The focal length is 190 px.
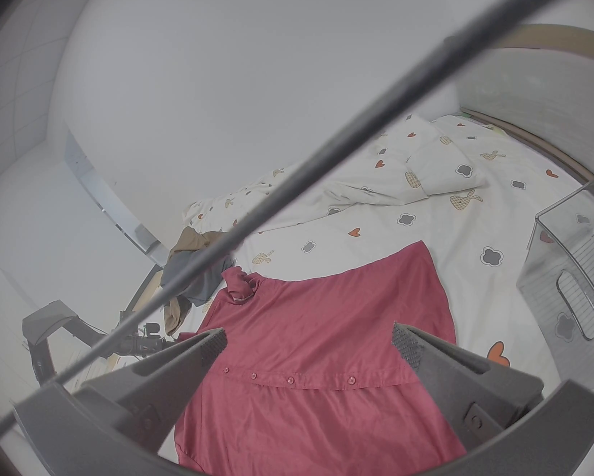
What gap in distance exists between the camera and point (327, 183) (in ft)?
1.973

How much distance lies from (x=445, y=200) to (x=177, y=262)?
916 millimetres

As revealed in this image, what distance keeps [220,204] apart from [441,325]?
3.989 ft

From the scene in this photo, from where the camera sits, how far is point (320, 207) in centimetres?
62.8

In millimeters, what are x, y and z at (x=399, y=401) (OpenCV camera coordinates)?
(136, 225, 182)

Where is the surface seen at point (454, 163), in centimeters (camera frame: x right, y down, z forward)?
(41.3, -19.9, 37.5)

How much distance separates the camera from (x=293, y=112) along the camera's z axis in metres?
0.897

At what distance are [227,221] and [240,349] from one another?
764mm

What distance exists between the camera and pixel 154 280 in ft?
8.048

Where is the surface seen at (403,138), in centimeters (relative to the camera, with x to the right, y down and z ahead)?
(42.9, -40.6, 63.9)

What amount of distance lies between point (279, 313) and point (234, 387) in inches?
7.61

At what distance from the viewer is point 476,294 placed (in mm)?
222

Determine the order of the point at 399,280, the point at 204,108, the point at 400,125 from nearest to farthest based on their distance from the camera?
the point at 399,280 → the point at 400,125 → the point at 204,108

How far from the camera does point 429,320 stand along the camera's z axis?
0.762 ft

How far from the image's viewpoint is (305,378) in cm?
27.3

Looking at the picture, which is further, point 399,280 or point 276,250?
point 276,250

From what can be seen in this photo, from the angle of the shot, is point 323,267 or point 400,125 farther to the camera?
point 400,125

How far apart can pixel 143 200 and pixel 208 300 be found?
67.67 inches

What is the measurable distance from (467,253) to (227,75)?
4.238 ft

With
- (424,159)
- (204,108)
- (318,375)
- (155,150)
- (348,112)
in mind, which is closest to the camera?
(318,375)

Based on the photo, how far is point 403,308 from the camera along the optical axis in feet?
0.898

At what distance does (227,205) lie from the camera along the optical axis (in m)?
1.106

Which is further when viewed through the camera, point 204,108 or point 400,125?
point 204,108
